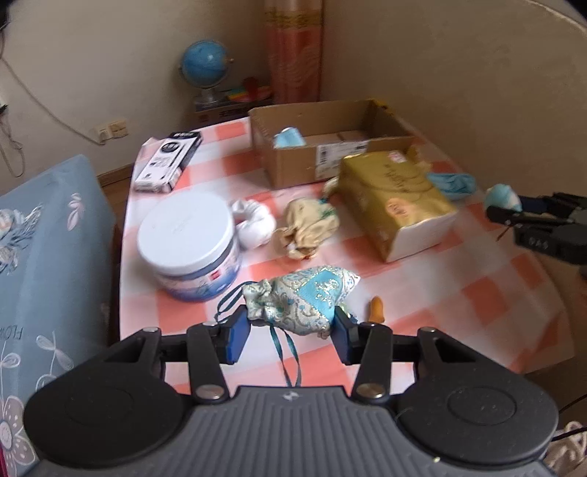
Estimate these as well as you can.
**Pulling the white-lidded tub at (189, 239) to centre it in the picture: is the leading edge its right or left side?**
Right.

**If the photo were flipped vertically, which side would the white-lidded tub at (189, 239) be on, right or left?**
Left.

